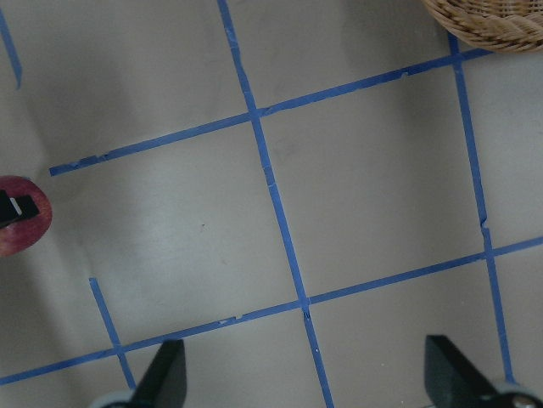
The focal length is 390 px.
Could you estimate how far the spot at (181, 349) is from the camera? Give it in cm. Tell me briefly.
Close to 14.3 centimetres.
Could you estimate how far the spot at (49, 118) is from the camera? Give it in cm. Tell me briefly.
Close to 45.1 centimetres.
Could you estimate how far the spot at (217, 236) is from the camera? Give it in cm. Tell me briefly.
Close to 48.0 centimetres.
